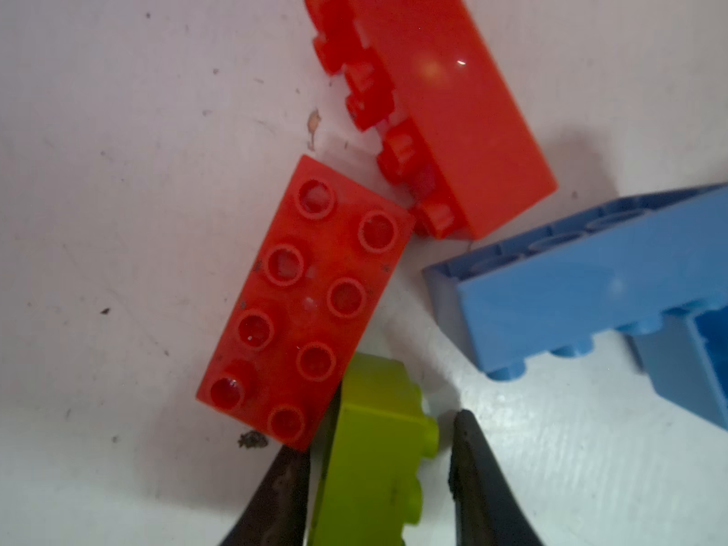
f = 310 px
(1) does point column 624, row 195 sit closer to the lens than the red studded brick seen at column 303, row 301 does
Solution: No
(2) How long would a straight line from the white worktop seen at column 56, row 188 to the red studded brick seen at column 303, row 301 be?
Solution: ~84 mm
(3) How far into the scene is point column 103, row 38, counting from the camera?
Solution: ~83 mm
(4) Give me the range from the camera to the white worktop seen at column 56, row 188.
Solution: ~87 mm
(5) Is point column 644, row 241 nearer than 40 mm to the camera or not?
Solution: No
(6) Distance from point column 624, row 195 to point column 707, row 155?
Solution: ~26 mm
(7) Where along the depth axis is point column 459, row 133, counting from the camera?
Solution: ~62 mm
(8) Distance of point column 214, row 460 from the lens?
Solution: ~98 mm
